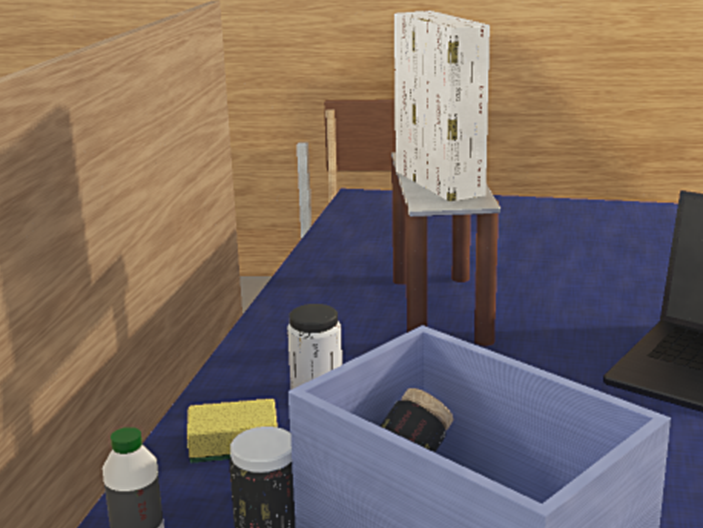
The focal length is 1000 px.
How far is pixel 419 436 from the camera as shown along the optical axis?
1.013 metres

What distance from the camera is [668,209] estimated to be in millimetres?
1974

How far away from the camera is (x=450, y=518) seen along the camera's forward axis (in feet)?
2.832

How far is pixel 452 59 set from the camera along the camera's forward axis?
4.269ft

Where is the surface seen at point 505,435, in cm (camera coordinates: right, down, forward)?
(16.2, 18.0, 105.3)

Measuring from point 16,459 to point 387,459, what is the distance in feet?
2.368

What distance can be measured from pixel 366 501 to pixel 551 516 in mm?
210

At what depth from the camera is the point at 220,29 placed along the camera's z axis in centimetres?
209.0

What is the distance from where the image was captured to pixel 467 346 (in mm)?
1061

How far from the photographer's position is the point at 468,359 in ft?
3.476

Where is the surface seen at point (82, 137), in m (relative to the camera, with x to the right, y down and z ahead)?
(-0.412, -0.194, 1.541)

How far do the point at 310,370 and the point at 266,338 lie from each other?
218mm

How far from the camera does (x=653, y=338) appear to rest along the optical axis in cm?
141.9
